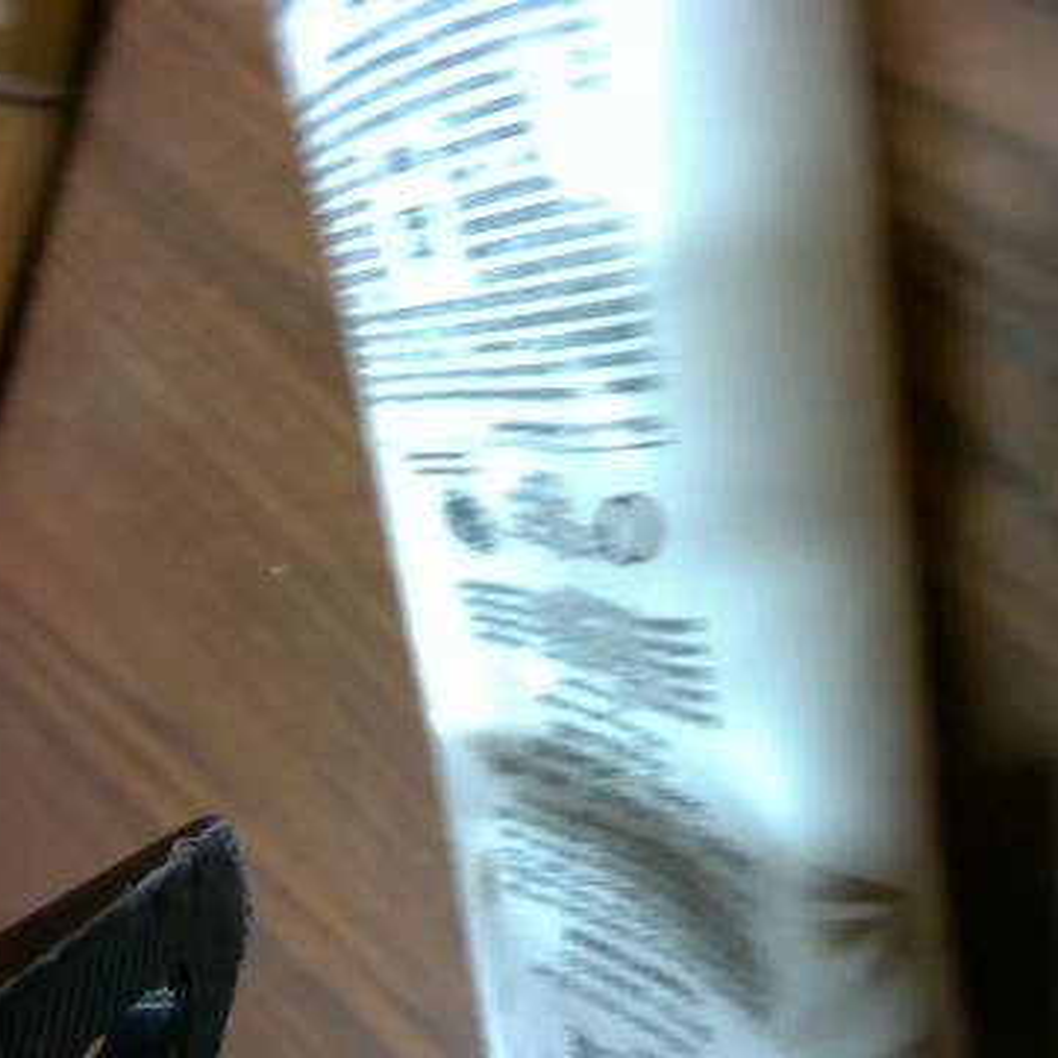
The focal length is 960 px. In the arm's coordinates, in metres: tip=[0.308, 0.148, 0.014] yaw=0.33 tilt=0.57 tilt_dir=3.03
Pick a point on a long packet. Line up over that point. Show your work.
Long packet: pixel (589, 166)
Where the gripper would land: (756, 771)
Gap right in the picture ≈ -0.005 m
Gap up in the picture ≈ 0.066 m
Picture right, in the arm's axes = (cos(yaw), sin(yaw)) = (cos(0.33), sin(0.33)) = (0.946, 0.324)
Picture up, in the arm's axes = (-sin(yaw), cos(yaw)) = (-0.324, 0.946)
Move = gap right * picture right + gap up * picture up = -0.005 * (0.946, 0.324) + 0.066 * (-0.324, 0.946) = (-0.026, 0.061) m
New position = tip + move = (0.308, 0.148) + (-0.026, 0.061) = (0.282, 0.209) m
Distance to move = sqrt((-0.026)^2 + 0.061^2) = 0.066 m
Lined up before moving (within 0.02 m)? 0.066 >= 0.02, so no
